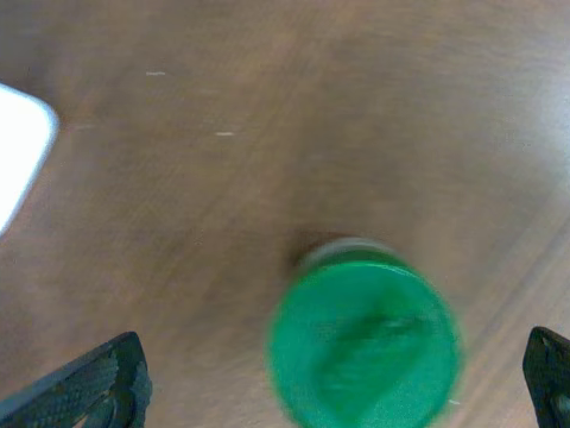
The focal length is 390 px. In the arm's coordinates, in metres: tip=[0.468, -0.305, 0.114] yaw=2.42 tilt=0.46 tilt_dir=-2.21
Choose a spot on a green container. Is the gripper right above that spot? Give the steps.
Green container: pixel (344, 381)
Going straight down, the gripper lands at: (343, 277)
Offset right in the image: about 0.002 m
Offset up in the image: about -0.025 m
Image right, in the arm's axes = (cos(yaw), sin(yaw)) = (cos(2.42), sin(2.42)) = (-0.751, 0.661)
Image up, in the arm's axes = (-sin(yaw), cos(yaw)) = (-0.661, -0.751)
Move = offset right * image right + offset up * image up = 0.002 * (-0.751, 0.661) + (-0.025) * (-0.661, -0.751) = (0.015, 0.020) m
Goal = tip + move = (0.468, -0.305) + (0.015, 0.020) = (0.483, -0.285) m
Distance to move = sqrt(0.015^2 + 0.020^2) = 0.025 m
Lined up (within 0.02 m)? 0.025 >= 0.02, so no
